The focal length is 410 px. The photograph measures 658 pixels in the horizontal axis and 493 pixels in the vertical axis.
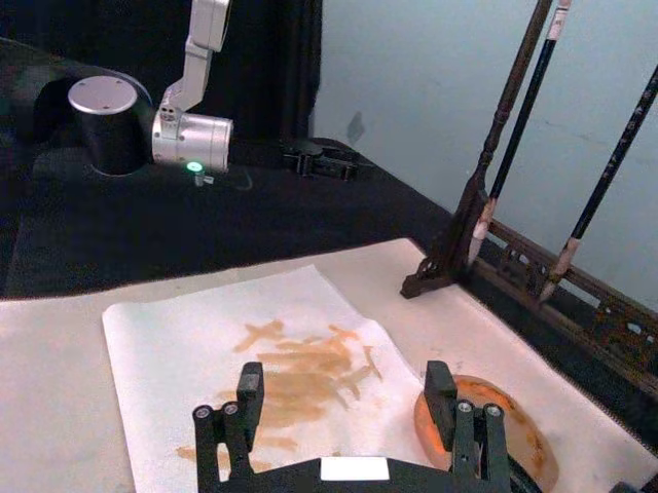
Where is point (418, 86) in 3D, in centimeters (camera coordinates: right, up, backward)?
(16.1, 27.8, -70.0)

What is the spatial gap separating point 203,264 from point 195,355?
0.478 ft

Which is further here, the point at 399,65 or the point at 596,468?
the point at 399,65

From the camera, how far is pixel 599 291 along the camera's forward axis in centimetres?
32.2

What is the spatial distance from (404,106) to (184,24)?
0.51m

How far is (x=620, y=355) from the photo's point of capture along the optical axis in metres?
0.32

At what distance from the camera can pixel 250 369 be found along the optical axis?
0.16m

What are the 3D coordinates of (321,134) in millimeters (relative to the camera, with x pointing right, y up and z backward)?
(-13, 290, -1039)

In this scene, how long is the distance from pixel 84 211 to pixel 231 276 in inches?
10.08

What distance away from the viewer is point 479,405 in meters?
0.32

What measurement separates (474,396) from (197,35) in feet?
1.19

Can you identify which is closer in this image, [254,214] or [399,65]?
[254,214]

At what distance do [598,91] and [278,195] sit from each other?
44.3 centimetres

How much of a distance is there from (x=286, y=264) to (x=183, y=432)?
237 mm

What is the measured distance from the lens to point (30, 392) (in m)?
0.30

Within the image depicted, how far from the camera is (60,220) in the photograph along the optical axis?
0.52 metres

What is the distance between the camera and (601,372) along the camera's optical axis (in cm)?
38.8

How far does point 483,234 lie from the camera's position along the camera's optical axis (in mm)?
401

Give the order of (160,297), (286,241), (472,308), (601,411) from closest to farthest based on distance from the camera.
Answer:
(601,411) → (160,297) → (472,308) → (286,241)

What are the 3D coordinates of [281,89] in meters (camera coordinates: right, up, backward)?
(-0.112, 0.391, -1.003)

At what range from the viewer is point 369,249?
54.2 cm

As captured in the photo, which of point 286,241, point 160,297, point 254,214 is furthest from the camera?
point 254,214

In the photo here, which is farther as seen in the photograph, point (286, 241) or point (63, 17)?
point (63, 17)
